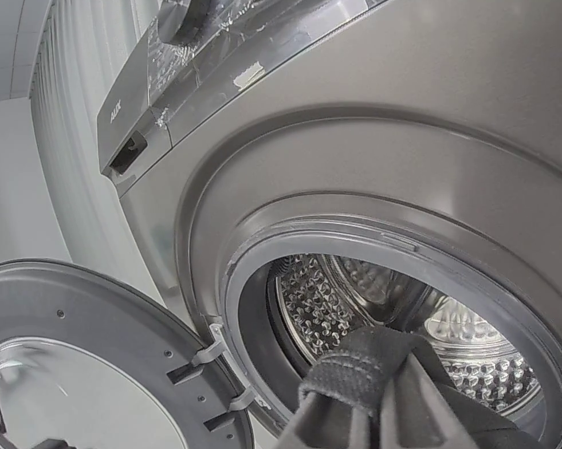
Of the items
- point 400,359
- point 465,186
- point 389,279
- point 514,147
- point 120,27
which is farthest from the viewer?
point 120,27

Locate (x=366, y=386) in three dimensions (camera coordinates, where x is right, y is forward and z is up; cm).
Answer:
(1.8, 6.6, -3.9)

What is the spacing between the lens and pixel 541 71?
0.076m

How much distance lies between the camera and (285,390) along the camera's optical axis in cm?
36.0

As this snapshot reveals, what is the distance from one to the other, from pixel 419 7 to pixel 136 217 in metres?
0.395

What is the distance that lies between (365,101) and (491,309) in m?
0.132

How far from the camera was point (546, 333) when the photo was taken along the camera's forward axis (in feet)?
0.384

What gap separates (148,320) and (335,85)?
0.328 meters

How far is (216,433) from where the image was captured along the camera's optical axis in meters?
0.355

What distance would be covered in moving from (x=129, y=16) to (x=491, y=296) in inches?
65.74

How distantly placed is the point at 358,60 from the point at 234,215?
0.548 feet

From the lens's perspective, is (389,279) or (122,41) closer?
(389,279)

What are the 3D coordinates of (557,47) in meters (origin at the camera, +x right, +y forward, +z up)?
(0.102, 0.068, 0.066)

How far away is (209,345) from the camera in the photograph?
39.5 centimetres

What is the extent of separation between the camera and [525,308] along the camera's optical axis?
4.82 inches

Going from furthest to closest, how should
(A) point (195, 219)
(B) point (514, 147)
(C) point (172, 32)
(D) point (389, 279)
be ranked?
(D) point (389, 279)
(A) point (195, 219)
(C) point (172, 32)
(B) point (514, 147)

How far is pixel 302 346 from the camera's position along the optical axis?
15.90 inches

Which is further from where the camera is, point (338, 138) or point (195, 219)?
point (195, 219)

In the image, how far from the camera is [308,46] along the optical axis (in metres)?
0.139

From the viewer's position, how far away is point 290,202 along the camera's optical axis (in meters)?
0.210

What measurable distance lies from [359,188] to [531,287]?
112mm

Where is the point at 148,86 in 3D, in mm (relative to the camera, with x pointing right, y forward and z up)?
(-125, 251, 118)
